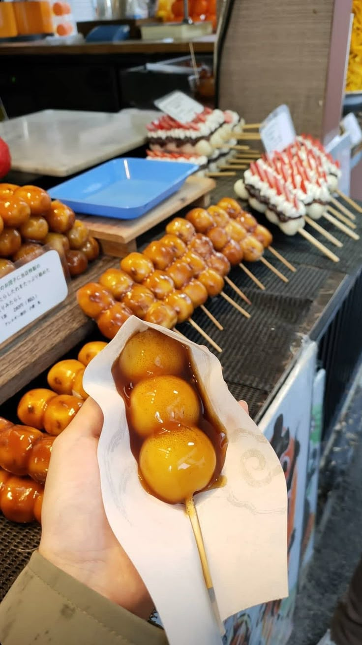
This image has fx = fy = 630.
[INFO] est. distance the glazed dango ball at (177, 462) to the wooden skewer stick at (203, 558): 5.1 cm
[INFO] the glazed dango ball at (177, 462) breadth: 4.1 cm
[INFO] the wooden skewer stick at (203, 558)_width: 0.3 cm
